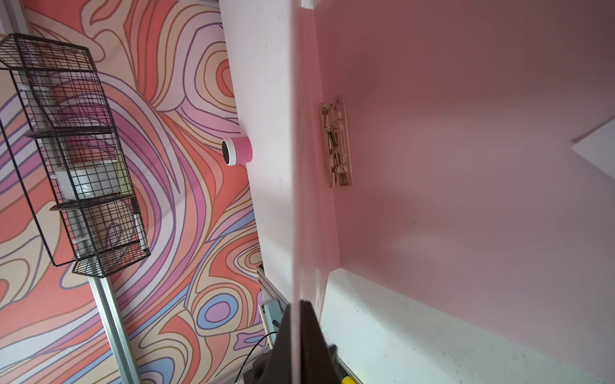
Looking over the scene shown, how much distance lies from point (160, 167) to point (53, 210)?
20.7cm

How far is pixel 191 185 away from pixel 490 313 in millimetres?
610

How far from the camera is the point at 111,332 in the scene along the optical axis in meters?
0.501

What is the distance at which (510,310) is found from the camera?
6.05 inches

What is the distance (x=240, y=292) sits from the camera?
686 mm

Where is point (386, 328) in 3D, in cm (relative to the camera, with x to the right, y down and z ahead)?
(11.0, 15.5, 26.1)

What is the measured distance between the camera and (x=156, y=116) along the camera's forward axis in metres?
0.529

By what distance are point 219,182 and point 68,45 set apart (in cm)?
36.6

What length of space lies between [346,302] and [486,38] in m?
0.312

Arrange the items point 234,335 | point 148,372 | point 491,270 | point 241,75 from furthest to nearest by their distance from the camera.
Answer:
1. point 234,335
2. point 148,372
3. point 241,75
4. point 491,270

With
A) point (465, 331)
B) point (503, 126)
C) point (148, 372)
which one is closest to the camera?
point (503, 126)

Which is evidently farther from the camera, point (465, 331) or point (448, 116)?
point (465, 331)

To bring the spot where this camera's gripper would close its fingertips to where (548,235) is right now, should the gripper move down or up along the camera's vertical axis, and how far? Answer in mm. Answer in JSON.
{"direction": "up", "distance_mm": 26}

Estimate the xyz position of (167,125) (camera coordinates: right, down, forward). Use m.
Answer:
(-0.322, -0.155, 0.542)

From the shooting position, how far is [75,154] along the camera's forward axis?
1.446 ft

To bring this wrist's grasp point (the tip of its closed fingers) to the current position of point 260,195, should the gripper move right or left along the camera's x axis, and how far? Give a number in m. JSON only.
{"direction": "left", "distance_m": 0.088}

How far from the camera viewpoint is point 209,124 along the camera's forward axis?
1.940ft

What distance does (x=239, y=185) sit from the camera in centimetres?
64.8

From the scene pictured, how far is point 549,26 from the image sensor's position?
115mm

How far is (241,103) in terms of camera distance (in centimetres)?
52.9

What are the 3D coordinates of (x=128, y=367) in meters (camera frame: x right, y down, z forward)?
(-0.409, 0.406, 0.529)

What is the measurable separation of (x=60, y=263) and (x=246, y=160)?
1.389ft

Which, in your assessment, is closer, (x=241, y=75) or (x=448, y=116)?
(x=448, y=116)

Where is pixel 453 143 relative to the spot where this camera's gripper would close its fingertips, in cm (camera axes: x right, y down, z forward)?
(12.0, -8.4, 6.8)

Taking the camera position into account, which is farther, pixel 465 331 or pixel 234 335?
pixel 234 335

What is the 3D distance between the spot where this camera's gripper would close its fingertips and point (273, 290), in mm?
559

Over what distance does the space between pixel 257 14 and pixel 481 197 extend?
41.9 centimetres
